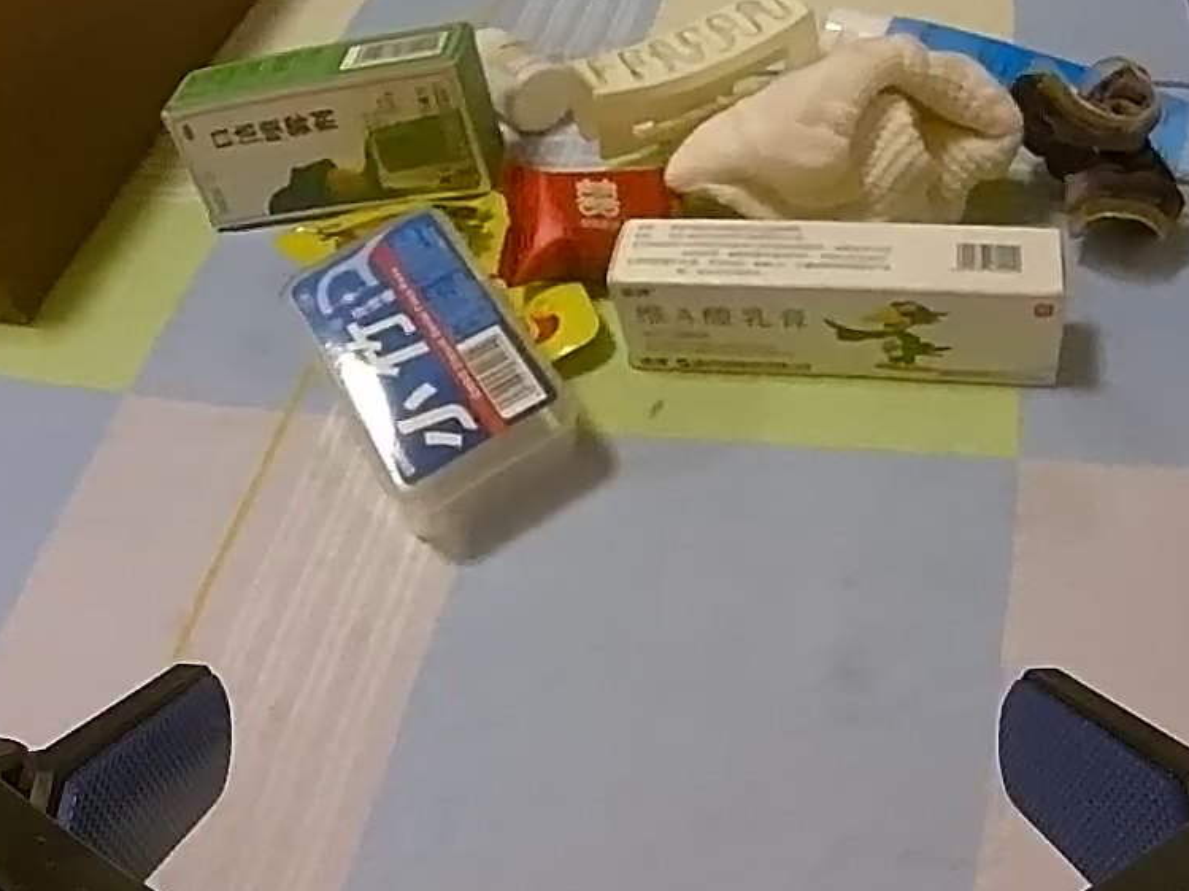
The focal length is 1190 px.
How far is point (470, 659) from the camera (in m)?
0.304
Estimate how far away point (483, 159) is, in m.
0.388
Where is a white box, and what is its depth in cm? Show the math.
Position in the image: (710, 294)
Opposite edges: (609, 293), (1063, 306)
Apparent size = sqrt((1063 - 609)^2 + (306 - 293)^2) = 454 px
Real size: about 11.9 cm
Distance from the camera = focal length * real size / apparent size = 1190 * 11.9 / 454 = 31.2 cm
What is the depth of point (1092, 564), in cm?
28.1
